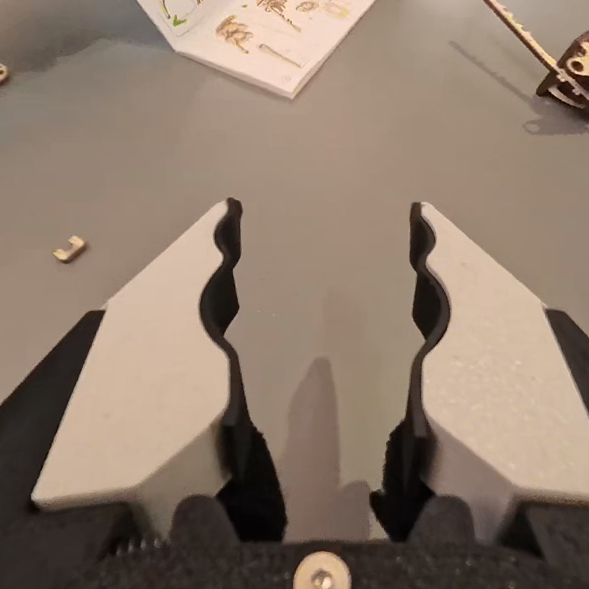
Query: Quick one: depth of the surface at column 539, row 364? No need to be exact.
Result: 3 in
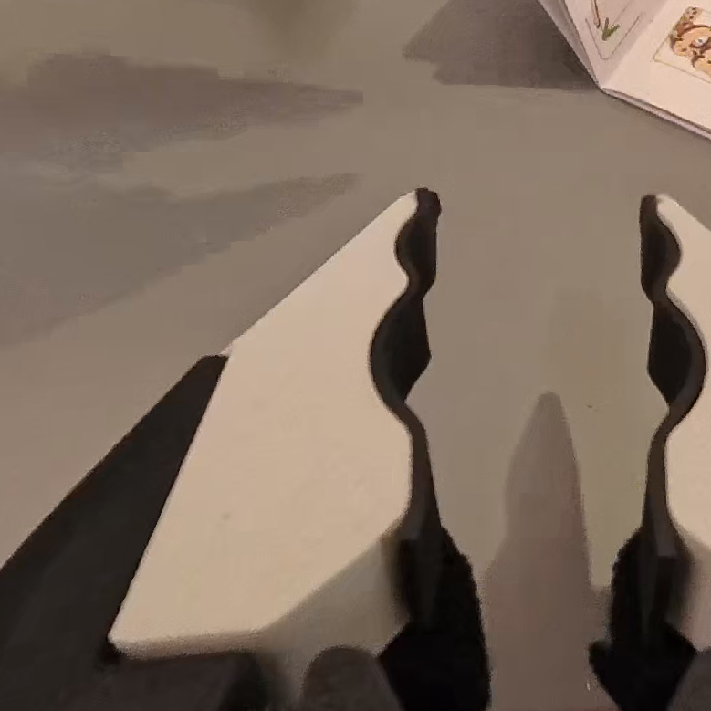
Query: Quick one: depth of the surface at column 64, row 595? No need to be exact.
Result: 3 in
